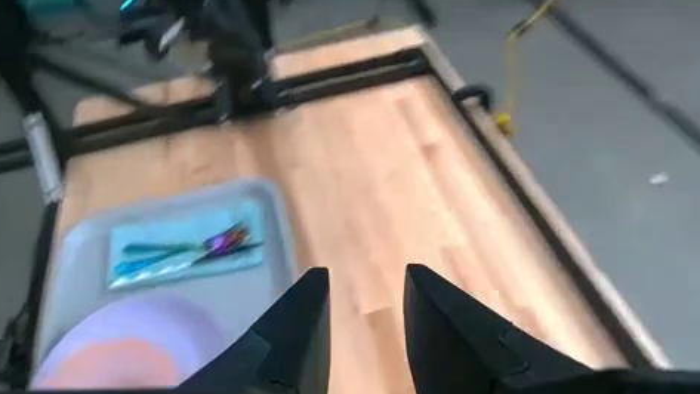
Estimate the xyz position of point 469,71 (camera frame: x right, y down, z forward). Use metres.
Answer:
(0.586, -0.617, 2.417)

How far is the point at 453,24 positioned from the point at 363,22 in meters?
0.499

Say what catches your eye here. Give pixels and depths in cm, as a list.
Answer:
- tray (80, 252): 71.7 cm

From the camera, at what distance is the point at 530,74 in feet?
7.747

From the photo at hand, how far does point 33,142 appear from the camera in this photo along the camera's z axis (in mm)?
809

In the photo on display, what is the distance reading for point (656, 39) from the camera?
2479 mm

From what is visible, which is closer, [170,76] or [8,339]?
[8,339]

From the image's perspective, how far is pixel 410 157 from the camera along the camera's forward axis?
0.825m

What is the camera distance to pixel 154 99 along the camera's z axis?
38.32 inches

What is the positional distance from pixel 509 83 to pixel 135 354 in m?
2.174

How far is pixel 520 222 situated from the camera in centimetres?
72.2

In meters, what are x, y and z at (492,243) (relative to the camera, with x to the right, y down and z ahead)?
(0.202, 0.067, 0.700)

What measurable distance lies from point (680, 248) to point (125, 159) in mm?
1744

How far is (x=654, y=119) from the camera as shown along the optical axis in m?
2.100

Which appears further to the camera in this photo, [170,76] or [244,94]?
[170,76]

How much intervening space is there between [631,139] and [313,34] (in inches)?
64.44

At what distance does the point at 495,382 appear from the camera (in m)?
0.060

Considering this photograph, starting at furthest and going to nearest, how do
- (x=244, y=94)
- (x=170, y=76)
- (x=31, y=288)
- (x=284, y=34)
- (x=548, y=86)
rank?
(x=284, y=34)
(x=548, y=86)
(x=170, y=76)
(x=244, y=94)
(x=31, y=288)
